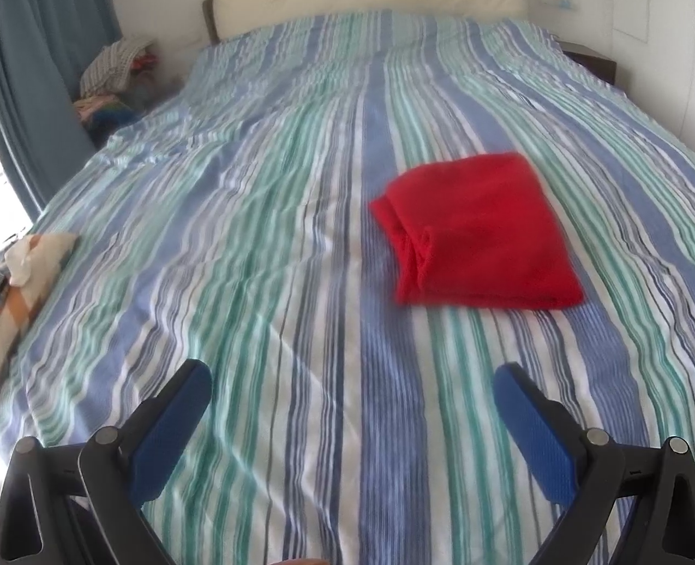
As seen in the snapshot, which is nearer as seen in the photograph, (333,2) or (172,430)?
(172,430)

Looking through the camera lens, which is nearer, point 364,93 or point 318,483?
point 318,483

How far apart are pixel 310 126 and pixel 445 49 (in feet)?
2.638

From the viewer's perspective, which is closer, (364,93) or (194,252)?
(194,252)

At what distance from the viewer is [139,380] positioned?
0.286 meters

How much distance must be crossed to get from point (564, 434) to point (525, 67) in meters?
1.153

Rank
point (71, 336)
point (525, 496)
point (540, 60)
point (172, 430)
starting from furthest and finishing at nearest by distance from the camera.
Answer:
point (540, 60), point (71, 336), point (525, 496), point (172, 430)

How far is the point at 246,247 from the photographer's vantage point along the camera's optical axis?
0.399 metres

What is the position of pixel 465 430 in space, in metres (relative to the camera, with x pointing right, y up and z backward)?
(0.090, -0.114, -0.229)

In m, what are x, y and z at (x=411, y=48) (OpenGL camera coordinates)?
(0.246, 0.891, -1.042)

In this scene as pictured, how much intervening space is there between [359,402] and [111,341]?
11.84 inches

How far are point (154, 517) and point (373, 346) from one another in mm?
248

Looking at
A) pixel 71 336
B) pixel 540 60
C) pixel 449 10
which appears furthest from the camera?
pixel 449 10

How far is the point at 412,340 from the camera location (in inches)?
11.45

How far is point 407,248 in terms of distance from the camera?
0.334 meters

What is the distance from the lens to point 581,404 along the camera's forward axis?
8.48 inches

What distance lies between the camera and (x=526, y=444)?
0.075 m

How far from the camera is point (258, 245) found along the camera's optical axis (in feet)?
1.310

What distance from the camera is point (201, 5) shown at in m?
1.301

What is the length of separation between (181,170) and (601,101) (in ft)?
3.323

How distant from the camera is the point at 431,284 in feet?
0.916

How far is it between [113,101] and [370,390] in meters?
2.094

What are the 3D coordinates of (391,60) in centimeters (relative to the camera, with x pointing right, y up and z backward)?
(15.4, 77.5, -98.5)
